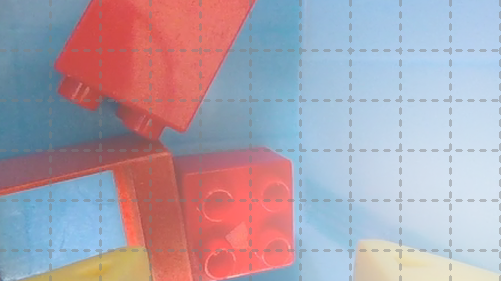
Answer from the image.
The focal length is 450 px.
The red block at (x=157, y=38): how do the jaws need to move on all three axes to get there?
Left 0.8 inches, up 1.6 inches, forward 1.0 inches
